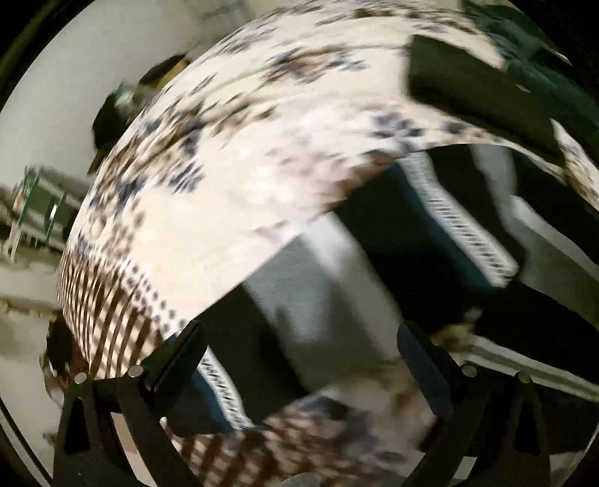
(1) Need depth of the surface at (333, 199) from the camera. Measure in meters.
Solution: 0.245m.
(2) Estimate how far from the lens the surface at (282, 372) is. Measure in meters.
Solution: 0.185m.
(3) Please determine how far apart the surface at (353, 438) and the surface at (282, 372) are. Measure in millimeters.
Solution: 95mm.
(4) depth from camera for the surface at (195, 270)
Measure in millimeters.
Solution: 245mm.
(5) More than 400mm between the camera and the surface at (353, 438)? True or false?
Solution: False.
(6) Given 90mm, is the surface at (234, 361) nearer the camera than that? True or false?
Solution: False.
